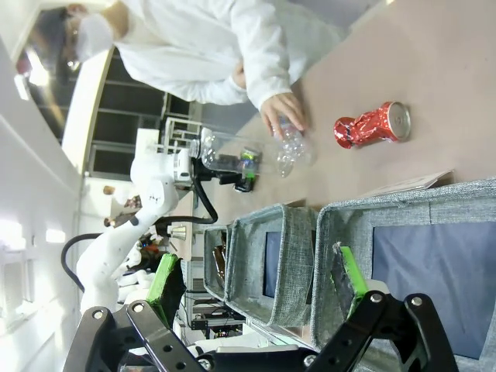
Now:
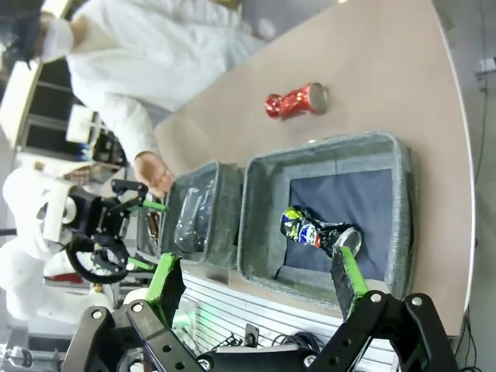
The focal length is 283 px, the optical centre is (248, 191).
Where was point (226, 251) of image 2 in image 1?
[298, 311]
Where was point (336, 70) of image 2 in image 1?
[417, 81]
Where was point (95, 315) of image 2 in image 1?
on the gripper
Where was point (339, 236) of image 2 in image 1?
hidden
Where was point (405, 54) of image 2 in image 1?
out of view
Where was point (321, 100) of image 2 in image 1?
[403, 124]
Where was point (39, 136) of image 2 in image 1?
[106, 160]
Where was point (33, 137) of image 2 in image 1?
[100, 162]
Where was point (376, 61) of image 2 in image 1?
[466, 67]
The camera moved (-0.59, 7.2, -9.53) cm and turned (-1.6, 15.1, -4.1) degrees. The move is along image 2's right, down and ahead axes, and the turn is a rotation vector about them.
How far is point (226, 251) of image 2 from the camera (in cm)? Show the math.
In image 1: (298, 311)
Lens distortion: too large to triangulate
Depth by eye: about 54.8 cm
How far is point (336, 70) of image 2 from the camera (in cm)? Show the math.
In image 1: (417, 81)
Lens distortion: too large to triangulate
Depth by eye: about 47.3 cm
